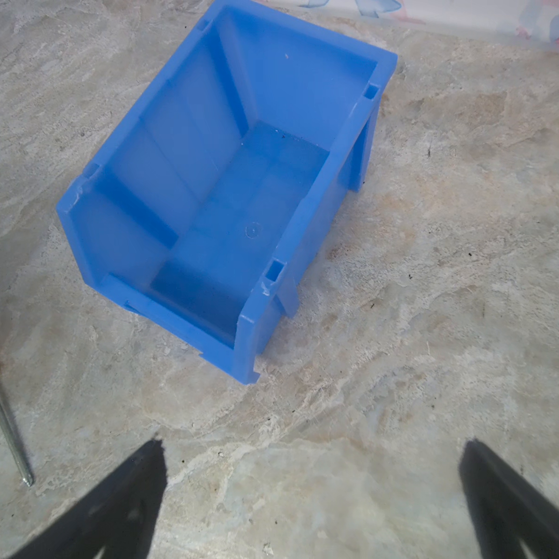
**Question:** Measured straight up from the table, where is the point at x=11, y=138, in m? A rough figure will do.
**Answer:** 0.00

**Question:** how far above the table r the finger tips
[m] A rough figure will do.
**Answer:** 0.18

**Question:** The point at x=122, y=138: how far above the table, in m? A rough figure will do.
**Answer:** 0.11

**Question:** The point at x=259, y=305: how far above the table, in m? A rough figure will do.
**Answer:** 0.11

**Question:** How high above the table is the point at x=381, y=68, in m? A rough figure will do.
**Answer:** 0.11

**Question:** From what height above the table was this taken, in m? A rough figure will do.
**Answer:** 0.28

